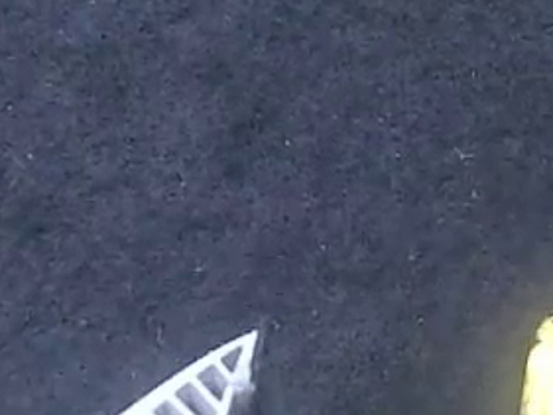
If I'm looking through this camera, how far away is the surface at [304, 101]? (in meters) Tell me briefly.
The z-distance from the camera to the surface at [304, 101] is 0.196 meters.
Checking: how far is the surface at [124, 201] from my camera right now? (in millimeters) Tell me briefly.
The depth of the surface at [124, 201] is 181 millimeters.
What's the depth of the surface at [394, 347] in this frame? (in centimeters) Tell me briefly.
The surface at [394, 347] appears at a camera distance of 17.3 centimeters.
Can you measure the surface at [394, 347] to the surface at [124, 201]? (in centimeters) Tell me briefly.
As the crow flies, the surface at [394, 347] to the surface at [124, 201] is 6.0 centimeters.
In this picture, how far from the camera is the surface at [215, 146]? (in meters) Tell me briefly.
The surface at [215, 146] has a depth from the camera of 0.189 meters.
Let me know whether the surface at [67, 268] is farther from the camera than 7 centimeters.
yep
